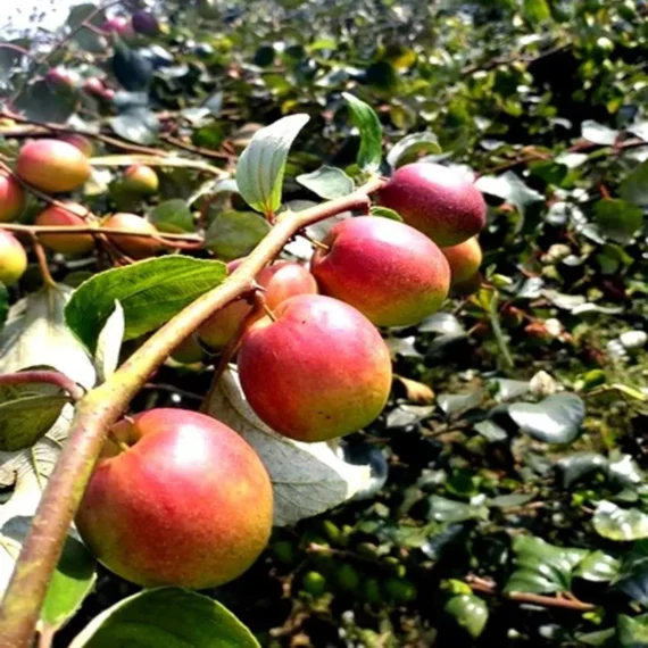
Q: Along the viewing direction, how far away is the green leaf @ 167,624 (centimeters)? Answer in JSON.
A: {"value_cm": 26.0}
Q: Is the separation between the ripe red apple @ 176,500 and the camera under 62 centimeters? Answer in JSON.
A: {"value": true}
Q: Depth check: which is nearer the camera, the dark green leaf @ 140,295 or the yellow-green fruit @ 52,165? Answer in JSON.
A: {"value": "dark green leaf"}
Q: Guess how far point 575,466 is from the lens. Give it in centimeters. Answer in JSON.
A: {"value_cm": 58.5}
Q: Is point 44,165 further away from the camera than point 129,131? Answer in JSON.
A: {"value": false}
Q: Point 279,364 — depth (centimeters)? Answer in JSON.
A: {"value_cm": 30.3}
